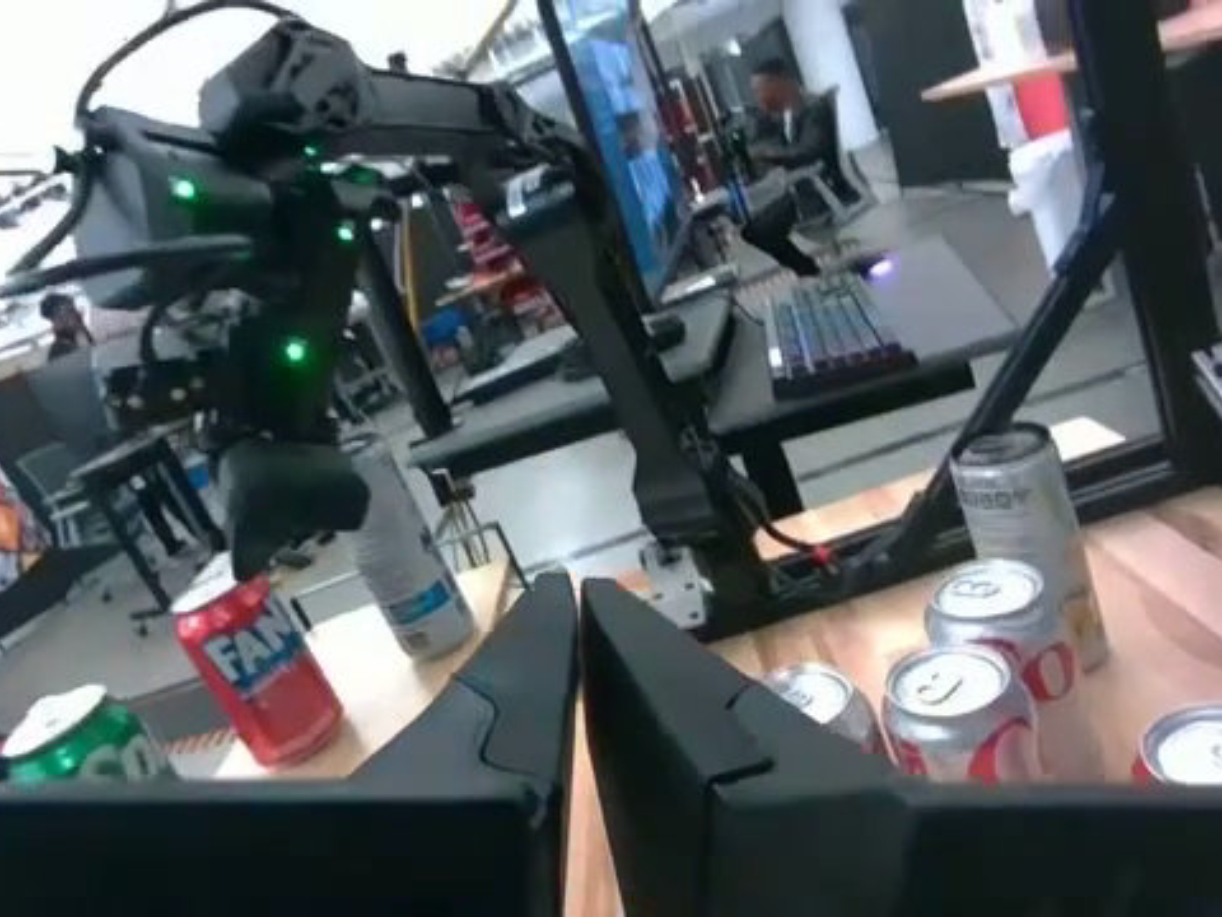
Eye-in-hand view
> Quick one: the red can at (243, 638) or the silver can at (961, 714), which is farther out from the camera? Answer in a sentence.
For the silver can at (961, 714) versus the red can at (243, 638), the deeper object is the red can.
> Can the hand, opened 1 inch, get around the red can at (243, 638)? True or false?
False
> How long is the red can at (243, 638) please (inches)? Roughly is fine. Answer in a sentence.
Taking its longest dimension, the red can at (243, 638) measures about 5 inches.
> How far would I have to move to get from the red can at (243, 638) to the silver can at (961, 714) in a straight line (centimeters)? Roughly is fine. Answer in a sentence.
As the crow flies, the red can at (243, 638) to the silver can at (961, 714) is 38 centimeters.
